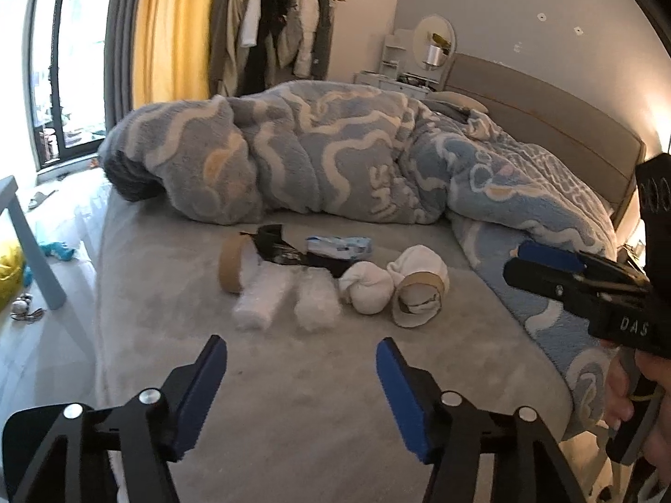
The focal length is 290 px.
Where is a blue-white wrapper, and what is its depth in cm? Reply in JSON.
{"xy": [339, 247], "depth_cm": 28.5}
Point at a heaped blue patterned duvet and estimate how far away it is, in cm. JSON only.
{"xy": [326, 164], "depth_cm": 34.8}
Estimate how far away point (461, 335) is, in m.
0.25
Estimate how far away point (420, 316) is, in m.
0.24
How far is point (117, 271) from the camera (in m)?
0.27
